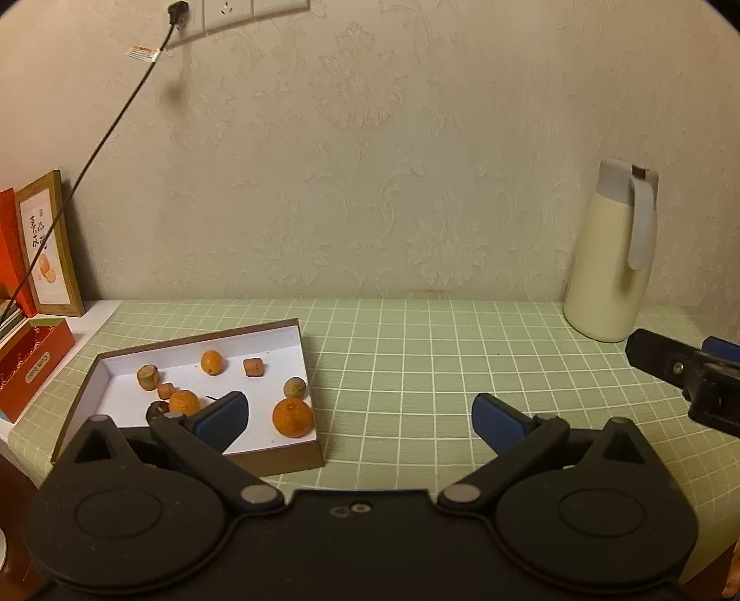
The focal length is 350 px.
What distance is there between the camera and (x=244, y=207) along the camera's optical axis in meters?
0.536

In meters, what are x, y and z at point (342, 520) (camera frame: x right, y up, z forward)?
(-0.004, -0.038, 0.054)

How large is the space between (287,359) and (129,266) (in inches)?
18.46

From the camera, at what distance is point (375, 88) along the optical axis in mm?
417

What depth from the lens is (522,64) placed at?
0.362 m

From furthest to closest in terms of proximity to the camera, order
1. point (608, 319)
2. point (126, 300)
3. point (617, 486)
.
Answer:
point (126, 300)
point (608, 319)
point (617, 486)

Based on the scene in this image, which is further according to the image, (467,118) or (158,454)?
(467,118)

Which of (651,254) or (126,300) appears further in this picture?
(126,300)

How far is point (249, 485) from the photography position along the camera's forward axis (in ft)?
0.202

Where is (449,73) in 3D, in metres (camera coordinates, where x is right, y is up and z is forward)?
(0.123, 0.341, 0.391)

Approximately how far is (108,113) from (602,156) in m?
0.886

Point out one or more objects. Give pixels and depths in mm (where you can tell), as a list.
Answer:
- grey lid (613, 180): 343 mm
- greenish-brown round fruit (294, 387): 378 mm
- power cable (107, 135)
- red box (33, 365)
- kumquat (212, 362): 422 mm

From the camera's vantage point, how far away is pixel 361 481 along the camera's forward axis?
298 millimetres

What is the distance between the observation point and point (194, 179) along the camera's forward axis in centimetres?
51.3

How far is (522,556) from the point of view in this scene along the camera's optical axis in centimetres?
4.1

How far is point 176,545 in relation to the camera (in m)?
0.041

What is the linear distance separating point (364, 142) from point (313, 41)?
7.15 inches

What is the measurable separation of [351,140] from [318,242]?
178 millimetres
